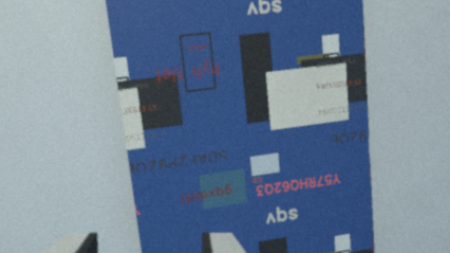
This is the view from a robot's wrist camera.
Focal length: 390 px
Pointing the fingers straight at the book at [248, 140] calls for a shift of 42 millimeters right and 12 millimeters up.
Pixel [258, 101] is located 117 millimeters from the end effector's fingertips.
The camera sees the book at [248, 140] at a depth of 203 millimeters.
